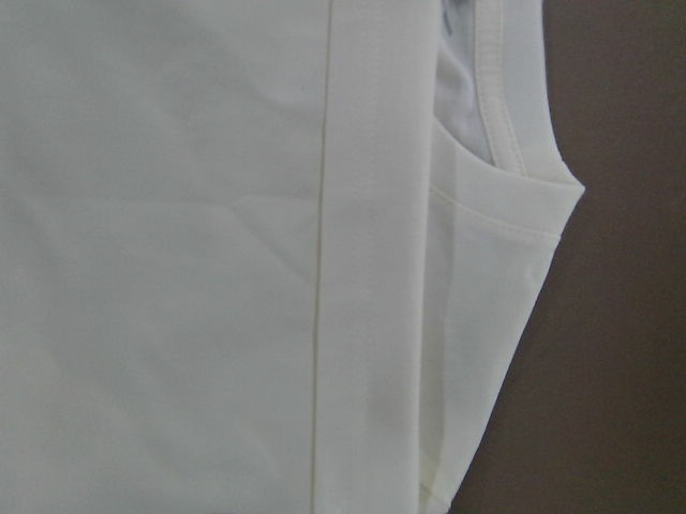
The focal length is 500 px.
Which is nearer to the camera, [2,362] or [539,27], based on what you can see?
[2,362]

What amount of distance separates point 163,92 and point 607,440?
0.224 metres

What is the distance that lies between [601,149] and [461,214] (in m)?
0.067

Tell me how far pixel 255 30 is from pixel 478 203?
11.0cm

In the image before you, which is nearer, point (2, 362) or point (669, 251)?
point (2, 362)

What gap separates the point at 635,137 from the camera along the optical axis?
206 mm

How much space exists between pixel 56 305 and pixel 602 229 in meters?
0.217

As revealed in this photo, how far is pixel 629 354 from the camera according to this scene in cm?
20.4

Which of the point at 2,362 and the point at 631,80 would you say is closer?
the point at 2,362

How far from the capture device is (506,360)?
7.80 inches

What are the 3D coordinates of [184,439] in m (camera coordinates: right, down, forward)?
(-0.059, 0.069, 0.184)

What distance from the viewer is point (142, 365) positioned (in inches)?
7.30

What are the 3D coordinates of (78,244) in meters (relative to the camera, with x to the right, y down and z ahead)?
(-0.099, -0.004, 0.185)

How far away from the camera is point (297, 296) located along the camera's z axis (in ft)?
0.628

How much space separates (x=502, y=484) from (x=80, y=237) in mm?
190

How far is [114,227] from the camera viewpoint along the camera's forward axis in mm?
187

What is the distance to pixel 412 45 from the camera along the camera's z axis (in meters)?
0.195

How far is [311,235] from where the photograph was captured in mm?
192

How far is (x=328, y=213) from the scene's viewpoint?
19.3 cm

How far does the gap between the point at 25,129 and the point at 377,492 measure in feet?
0.629

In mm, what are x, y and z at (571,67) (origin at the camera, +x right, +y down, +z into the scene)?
(94, -78, 205)
